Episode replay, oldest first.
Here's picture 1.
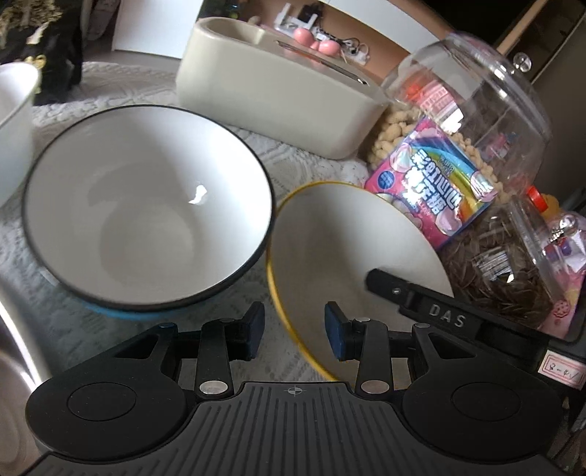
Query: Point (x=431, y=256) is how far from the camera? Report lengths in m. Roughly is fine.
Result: Approx. 0.20 m
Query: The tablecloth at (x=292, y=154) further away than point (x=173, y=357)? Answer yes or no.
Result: Yes
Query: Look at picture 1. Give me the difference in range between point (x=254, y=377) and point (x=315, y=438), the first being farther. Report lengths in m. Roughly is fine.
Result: Approx. 0.11 m
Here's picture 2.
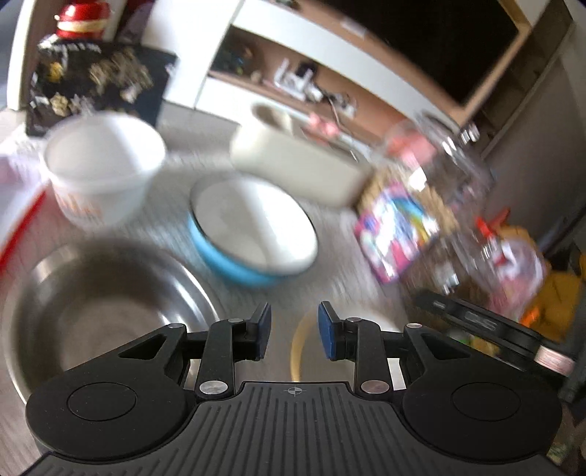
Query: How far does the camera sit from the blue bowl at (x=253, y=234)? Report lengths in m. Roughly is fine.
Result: Approx. 0.36 m
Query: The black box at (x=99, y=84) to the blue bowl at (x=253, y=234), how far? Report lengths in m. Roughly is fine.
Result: Approx. 0.32 m
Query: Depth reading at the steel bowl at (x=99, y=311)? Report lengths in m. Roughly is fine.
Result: Approx. 0.19 m
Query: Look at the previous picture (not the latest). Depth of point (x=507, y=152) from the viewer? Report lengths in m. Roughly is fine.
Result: Approx. 0.26 m
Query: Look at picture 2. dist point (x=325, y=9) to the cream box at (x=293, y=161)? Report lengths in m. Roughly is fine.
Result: Approx. 1.48 m
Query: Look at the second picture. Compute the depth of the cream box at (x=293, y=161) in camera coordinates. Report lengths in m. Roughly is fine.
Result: Approx. 0.43 m
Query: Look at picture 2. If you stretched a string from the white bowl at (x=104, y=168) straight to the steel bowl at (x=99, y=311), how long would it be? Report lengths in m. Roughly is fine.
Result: Approx. 0.20 m
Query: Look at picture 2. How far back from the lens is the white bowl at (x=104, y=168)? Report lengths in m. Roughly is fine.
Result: Approx. 0.29 m
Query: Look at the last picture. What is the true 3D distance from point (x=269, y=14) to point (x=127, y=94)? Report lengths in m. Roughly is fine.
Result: Approx. 1.27 m
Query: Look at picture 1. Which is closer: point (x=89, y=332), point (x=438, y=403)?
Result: Point (x=438, y=403)
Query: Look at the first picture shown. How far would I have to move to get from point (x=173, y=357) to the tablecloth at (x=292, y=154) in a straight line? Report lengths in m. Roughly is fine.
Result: Approx. 0.27 m
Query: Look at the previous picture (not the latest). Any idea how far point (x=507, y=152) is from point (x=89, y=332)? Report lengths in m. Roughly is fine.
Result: Approx. 0.46 m
